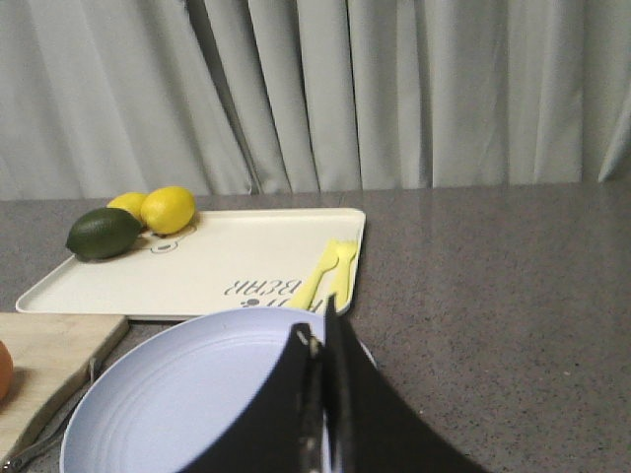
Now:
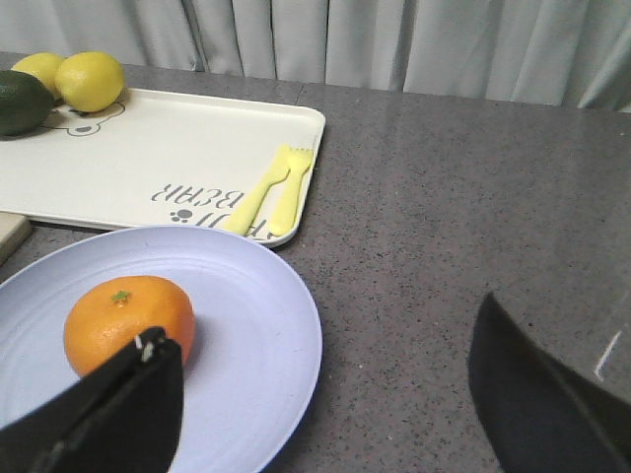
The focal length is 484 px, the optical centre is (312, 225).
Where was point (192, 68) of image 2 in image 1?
[248, 191]
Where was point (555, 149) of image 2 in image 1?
[581, 217]
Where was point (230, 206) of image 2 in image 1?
[290, 292]
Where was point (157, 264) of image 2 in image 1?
[234, 342]
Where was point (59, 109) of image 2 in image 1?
[143, 235]
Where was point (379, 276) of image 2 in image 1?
[429, 336]
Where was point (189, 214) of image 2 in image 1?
[257, 302]
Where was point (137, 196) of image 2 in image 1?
[212, 293]
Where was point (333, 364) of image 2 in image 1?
hidden
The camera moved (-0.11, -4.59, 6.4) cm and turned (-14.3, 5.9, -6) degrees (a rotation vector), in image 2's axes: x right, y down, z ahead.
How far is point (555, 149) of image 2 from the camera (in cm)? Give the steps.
In image 1: (581, 217)
Lens distortion: small
Without the rotation = (581, 217) rotated by (14.3, -5.9, 6) degrees = (531, 122)
Parallax in y = 122 - 149 = -27 px
Pixels from centre = 122 - 225 = -103 px
Depth = (focal length * move down - pixels from centre * move ahead) / parallax = (484 * (-4.59) - (-103) * 6.4) / (-27) = (-2221.56 - (-659.2)) / (-27) = -1562.36 / (-27) = 57.9 cm
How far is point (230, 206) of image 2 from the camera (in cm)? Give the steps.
In image 1: (290, 292)
Lens distortion: small
Without the rotation = (290, 292) rotated by (14.3, -5.9, 6) degrees = (239, 165)
Parallax in y = 165 - 206 = -41 px
Pixels from centre = 165 - 225 = -60 px
Depth = (focal length * move down - pixels from centre * move ahead) / parallax = (484 * (-4.59) - (-60) * 6.4) / (-41) = (-2221.56 - (-384)) / (-41) = -1837.56 / (-41) = 44.8 cm
